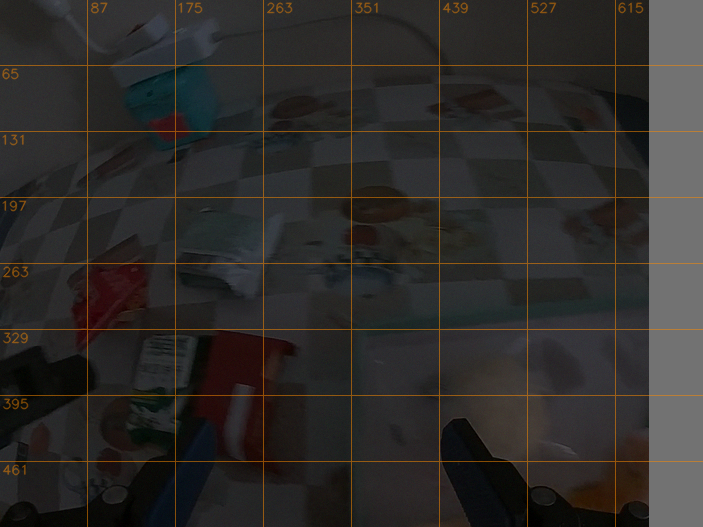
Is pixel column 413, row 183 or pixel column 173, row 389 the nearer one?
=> pixel column 173, row 389
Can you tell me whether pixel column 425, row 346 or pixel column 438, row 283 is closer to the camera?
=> pixel column 425, row 346
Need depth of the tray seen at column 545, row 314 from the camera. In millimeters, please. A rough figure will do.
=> 186
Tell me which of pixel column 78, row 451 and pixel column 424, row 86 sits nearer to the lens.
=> pixel column 78, row 451
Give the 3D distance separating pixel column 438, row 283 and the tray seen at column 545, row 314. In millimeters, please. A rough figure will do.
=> 73
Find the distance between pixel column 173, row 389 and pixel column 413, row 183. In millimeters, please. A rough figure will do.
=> 231
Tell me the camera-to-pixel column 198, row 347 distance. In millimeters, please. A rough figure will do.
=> 208
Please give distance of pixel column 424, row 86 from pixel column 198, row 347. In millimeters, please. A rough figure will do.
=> 345
